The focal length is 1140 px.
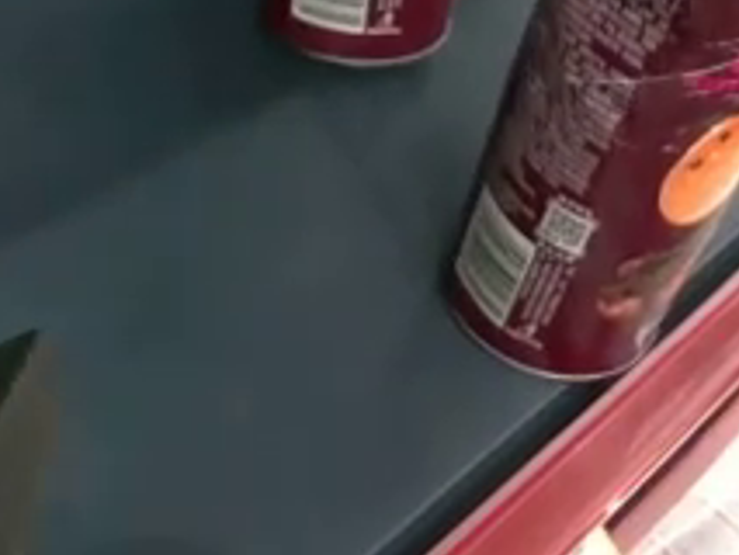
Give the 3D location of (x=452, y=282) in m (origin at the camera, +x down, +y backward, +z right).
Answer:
(0.002, -0.334, 0.025)

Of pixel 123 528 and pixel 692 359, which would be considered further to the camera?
pixel 692 359

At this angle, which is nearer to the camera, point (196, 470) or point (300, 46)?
point (196, 470)

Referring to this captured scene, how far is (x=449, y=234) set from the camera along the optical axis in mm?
357

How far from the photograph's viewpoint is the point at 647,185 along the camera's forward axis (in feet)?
0.897

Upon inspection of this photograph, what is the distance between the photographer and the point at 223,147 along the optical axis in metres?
0.367

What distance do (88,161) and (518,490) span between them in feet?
0.534

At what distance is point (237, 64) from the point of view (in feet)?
1.290

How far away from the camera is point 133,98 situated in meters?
0.375

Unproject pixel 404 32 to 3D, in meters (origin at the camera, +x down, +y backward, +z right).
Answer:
(-0.079, -0.387, 0.012)

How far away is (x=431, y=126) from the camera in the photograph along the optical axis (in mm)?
387

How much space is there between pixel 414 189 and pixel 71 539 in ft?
0.518

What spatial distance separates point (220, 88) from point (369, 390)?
0.127 metres

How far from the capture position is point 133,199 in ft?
1.136

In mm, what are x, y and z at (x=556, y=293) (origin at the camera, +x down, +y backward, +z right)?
(5, -305, 50)

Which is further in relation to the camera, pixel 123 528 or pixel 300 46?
pixel 300 46

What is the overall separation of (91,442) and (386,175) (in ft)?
0.438

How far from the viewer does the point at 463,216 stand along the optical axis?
13.15 inches

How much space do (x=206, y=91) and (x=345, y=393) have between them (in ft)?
0.409

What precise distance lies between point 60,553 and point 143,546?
0.019m

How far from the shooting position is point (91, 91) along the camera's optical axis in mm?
374
